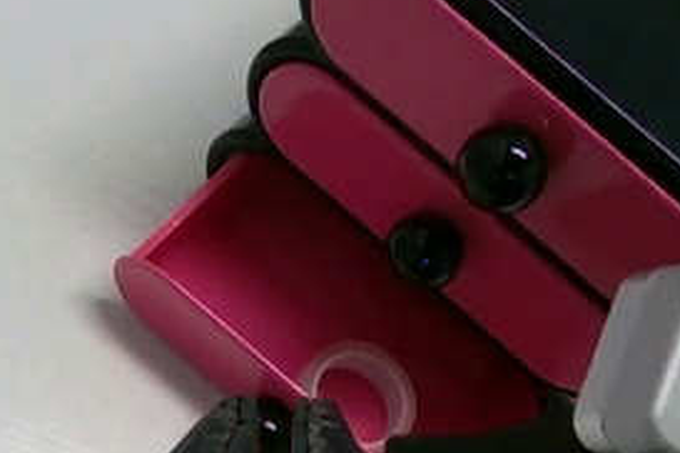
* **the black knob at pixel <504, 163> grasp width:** 29 mm
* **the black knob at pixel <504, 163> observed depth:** 317 mm
